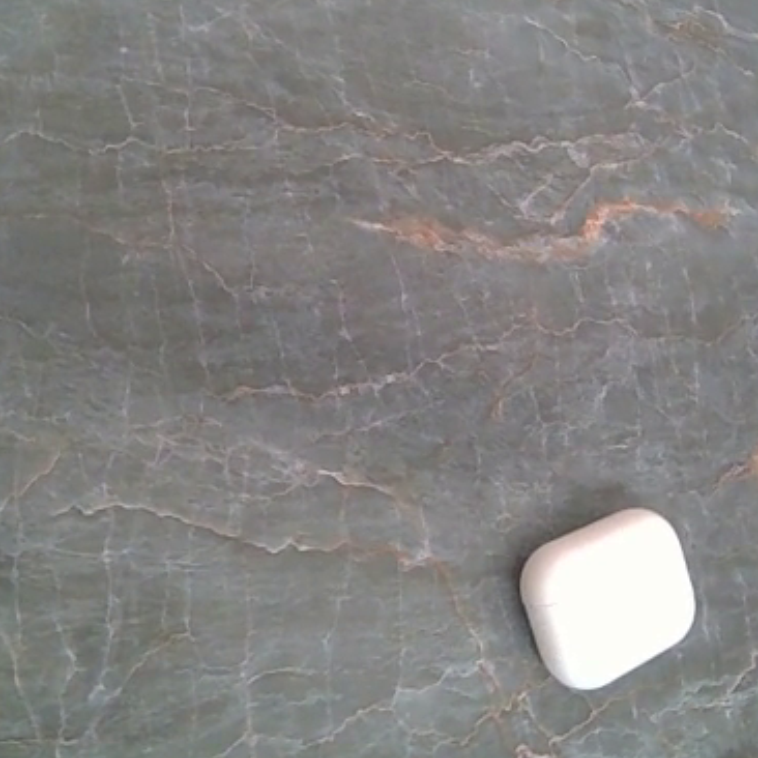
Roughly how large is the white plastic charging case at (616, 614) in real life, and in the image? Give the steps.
Physical size: about 4.5 cm
Edges: (580, 528), (638, 665)
Size in the image = sqrt((638 - 580)^2 + (665 - 528)^2) = 149 px
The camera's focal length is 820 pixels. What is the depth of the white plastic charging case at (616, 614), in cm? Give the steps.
Depth = focal length * physical size / size in the image = 820 * 4.5 / 149 = 24.8 cm
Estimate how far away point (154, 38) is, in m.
0.236
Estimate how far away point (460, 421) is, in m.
0.255
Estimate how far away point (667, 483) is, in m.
0.289
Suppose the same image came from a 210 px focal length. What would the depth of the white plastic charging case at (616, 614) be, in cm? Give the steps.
Depth = focal length * physical size / size in the image = 210 * 4.5 / 149 = 6.3 cm
